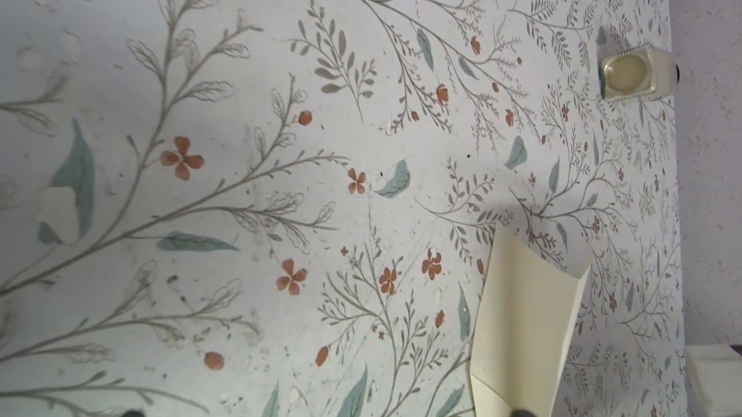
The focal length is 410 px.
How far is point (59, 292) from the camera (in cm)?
12.1
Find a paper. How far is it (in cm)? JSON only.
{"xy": [529, 306], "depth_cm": 25.8}
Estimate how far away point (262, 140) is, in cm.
16.6
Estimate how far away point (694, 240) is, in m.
0.59
